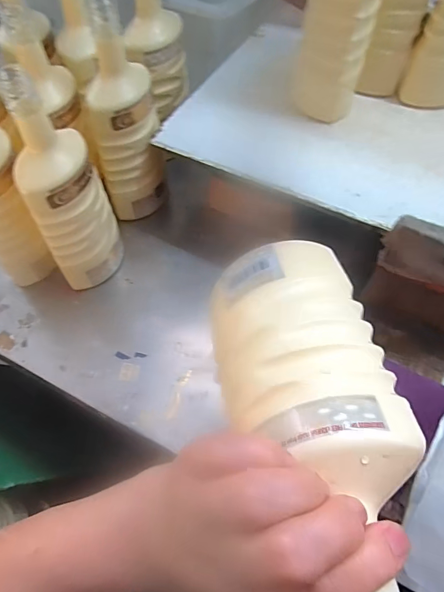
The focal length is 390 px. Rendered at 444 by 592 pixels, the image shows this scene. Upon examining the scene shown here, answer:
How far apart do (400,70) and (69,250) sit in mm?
459

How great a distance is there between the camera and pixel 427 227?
380 millimetres

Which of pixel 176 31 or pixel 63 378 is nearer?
pixel 63 378

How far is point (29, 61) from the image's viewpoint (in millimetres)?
429

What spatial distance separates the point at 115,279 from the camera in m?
0.542

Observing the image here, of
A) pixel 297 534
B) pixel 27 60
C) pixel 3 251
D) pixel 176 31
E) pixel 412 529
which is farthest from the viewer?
pixel 176 31

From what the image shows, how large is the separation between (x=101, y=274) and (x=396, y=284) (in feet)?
1.192

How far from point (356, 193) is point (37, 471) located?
57.6cm

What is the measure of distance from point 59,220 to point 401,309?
0.394 m

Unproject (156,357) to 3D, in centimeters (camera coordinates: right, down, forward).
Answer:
(-8.1, 7.7, 47.4)

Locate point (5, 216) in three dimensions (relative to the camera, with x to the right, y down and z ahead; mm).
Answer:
(-248, -89, 446)

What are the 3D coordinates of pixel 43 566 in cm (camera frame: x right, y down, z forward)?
(-11.3, 17.2, 22.7)

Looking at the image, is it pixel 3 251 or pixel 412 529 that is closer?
pixel 412 529

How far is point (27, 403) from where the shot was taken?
66.1cm

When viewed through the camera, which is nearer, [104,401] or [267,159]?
[104,401]

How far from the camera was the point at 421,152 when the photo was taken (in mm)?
483

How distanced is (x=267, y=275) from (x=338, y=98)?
0.327 m

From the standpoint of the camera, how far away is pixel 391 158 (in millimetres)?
480

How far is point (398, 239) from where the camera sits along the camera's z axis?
1.311ft

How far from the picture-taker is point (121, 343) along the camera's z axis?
1.590 ft

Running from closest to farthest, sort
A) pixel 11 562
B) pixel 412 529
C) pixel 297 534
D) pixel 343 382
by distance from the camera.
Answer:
pixel 297 534 < pixel 343 382 < pixel 11 562 < pixel 412 529

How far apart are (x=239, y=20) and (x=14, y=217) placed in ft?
1.466

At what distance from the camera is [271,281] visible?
0.267 metres
